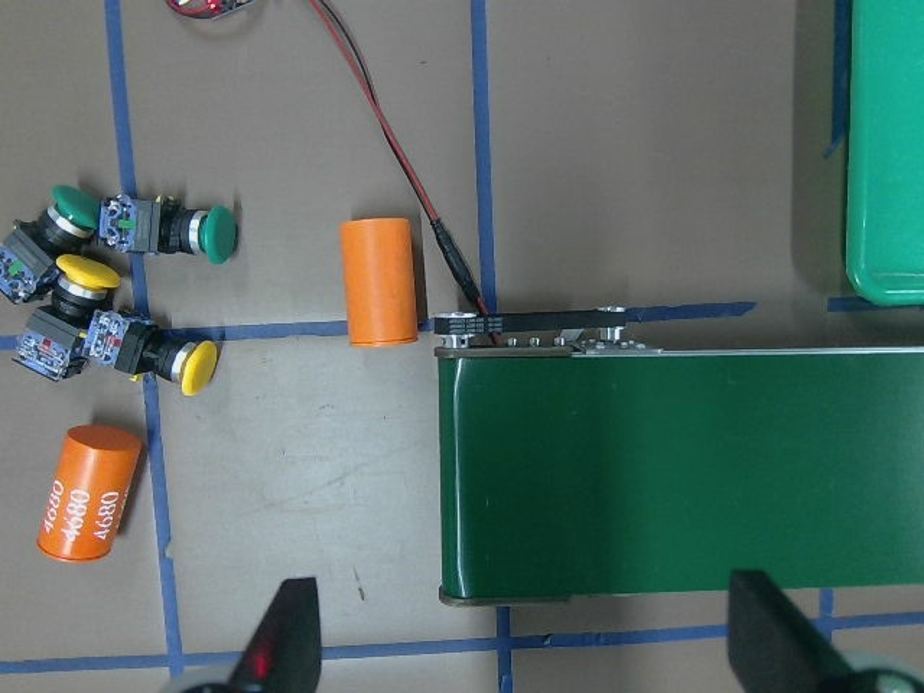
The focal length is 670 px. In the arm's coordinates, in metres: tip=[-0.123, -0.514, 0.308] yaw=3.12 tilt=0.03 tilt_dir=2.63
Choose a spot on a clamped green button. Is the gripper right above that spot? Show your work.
Clamped green button: at (75, 205)
Where the gripper would land: (476, 394)
Gap right in the picture ≈ -0.263 m
Gap up in the picture ≈ 0.121 m
Picture right, in the arm's axes = (cos(yaw), sin(yaw)) = (cos(3.12), sin(3.12)) = (-1.000, 0.022)
Picture up, in the arm's axes = (-sin(yaw), cos(yaw)) = (-0.022, -1.000)
Move = gap right × picture right + gap up × picture up = -0.263 × (-1.000, 0.022) + 0.121 × (-0.022, -1.000) = (0.260, -0.127) m
New position = tip + move = (-0.123, -0.514) + (0.260, -0.127) = (0.137, -0.641) m
Distance to move = √(0.260² + (-0.127)²) = 0.289 m
Lined up (within 0.02 m)? 0.289 ≥ 0.02, so no
